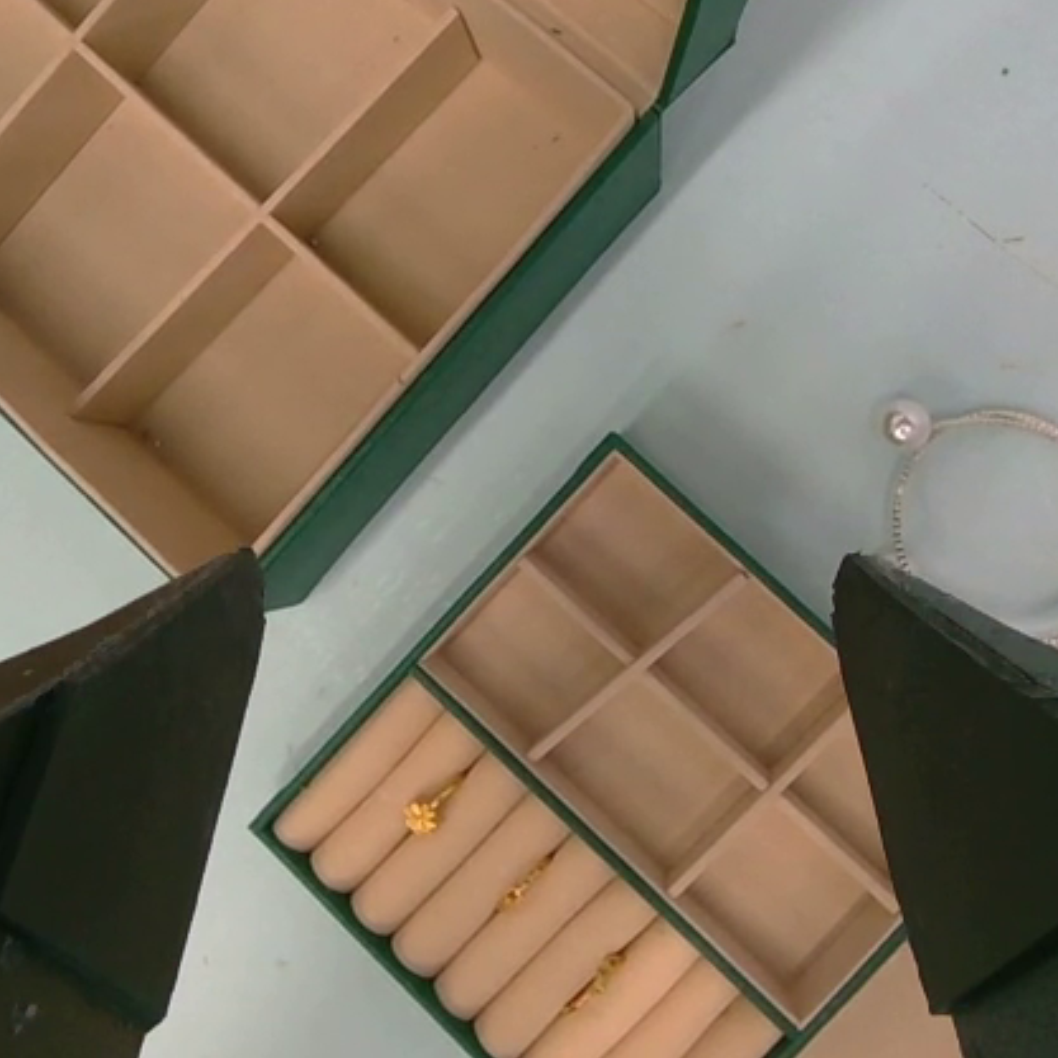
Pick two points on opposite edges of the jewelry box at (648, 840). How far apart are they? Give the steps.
Real size ~ 15.1 cm
Edges: (428, 636), (835, 1014)
Size in pixels = sqrt((835 - 428)**2 + (1014 - 636)**2) = 555 px
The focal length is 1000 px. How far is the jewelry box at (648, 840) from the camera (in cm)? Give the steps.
Distance from the camera = focal length * real size / size in pixels = 1000 * 15.1 / 555 = 27.2 cm
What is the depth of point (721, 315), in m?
0.300
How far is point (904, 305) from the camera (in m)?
0.295
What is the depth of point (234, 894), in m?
0.306
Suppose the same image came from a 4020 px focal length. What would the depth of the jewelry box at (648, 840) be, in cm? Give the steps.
Distance from the camera = focal length * real size / size in pixels = 4020 * 15.1 / 555 = 109.4 cm
